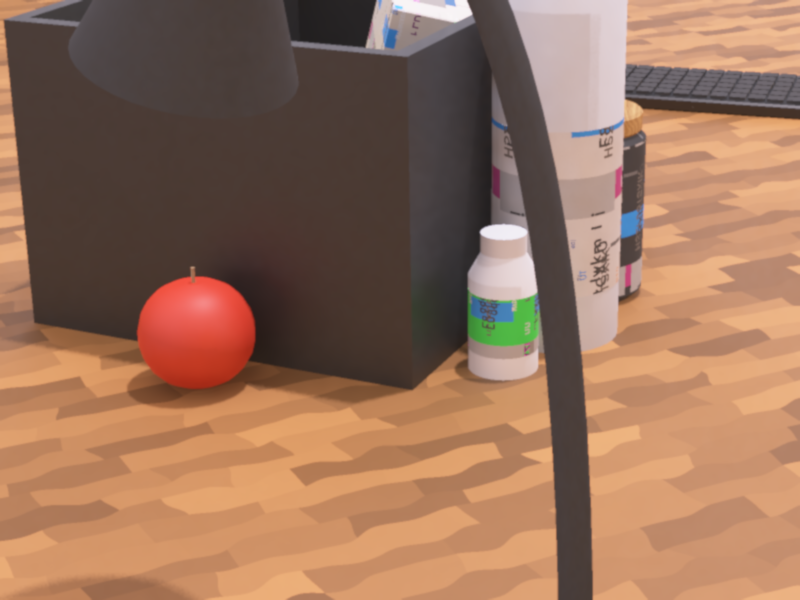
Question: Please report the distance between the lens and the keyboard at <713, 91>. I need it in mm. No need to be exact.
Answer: 1752

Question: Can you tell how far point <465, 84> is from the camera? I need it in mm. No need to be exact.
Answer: 1120

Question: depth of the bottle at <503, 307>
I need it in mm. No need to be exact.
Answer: 1106

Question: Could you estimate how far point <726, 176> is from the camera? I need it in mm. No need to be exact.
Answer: 1534

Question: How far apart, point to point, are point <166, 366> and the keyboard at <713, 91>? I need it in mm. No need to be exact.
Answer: 849

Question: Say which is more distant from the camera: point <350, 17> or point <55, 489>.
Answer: point <350, 17>

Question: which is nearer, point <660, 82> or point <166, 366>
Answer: point <166, 366>

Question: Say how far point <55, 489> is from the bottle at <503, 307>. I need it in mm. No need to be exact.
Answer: 308

